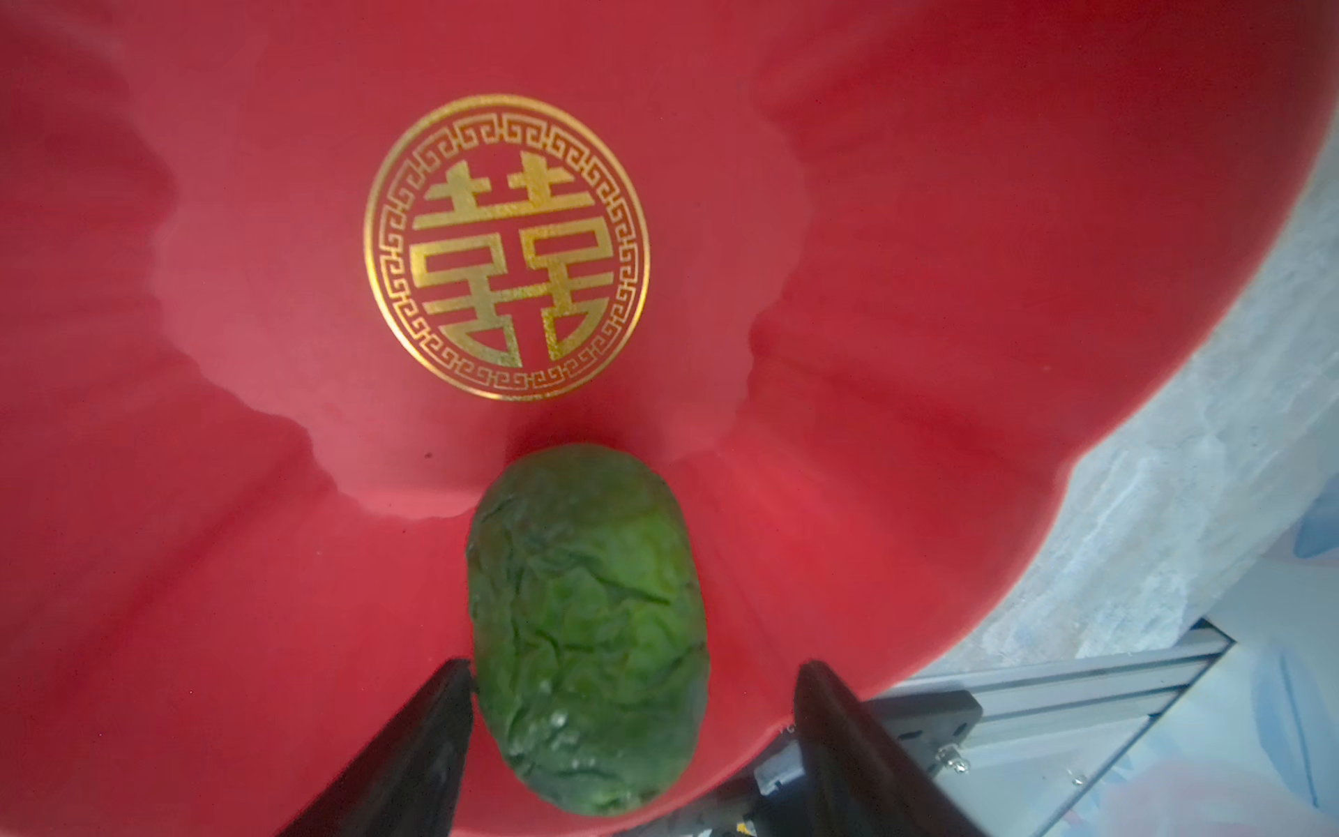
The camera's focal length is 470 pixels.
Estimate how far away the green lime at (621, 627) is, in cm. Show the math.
Physical size ≈ 4.7 cm
Endpoints: (474, 641), (706, 619)
Size in the image = √((706 - 474)² + (641 - 619)²) = 233 px
Depth = focal length · physical size / size in the image = 470 · 4.7 / 233 = 9.5 cm
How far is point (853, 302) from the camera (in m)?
0.12
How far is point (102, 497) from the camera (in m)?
0.09
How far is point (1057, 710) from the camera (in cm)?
29.1
